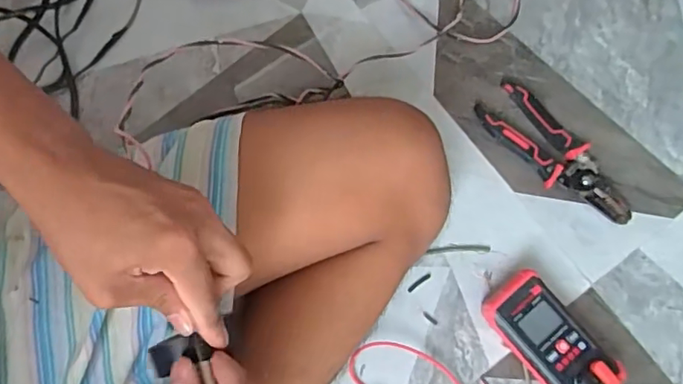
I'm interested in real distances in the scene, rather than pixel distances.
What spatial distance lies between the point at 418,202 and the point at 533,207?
0.188m

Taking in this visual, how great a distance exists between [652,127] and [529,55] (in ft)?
0.467

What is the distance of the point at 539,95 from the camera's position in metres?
0.581

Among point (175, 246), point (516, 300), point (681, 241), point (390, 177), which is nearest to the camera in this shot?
point (175, 246)

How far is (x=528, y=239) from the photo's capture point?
532 millimetres

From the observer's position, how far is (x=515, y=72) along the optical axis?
586 millimetres

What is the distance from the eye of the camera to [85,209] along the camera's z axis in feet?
0.895

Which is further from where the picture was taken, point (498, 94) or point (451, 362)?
point (498, 94)

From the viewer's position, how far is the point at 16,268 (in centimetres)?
35.0

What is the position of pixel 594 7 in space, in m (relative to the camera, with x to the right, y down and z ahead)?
(0.273, -0.199, 0.615)

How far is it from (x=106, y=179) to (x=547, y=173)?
0.415 metres

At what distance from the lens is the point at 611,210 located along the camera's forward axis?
53.9 cm

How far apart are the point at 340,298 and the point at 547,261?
234 mm

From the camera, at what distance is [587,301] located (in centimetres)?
51.5

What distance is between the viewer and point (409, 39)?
0.570 meters

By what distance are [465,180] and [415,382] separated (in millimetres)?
195

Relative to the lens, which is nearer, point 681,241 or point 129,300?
point 129,300

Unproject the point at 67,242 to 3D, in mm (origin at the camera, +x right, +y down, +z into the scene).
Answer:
(-139, 25, 275)

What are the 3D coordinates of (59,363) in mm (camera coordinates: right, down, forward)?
(-180, 110, 345)

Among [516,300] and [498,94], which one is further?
[498,94]

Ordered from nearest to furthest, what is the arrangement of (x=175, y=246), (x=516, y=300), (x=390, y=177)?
(x=175, y=246) < (x=390, y=177) < (x=516, y=300)

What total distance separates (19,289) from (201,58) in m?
0.303

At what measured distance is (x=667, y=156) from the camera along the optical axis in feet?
1.860
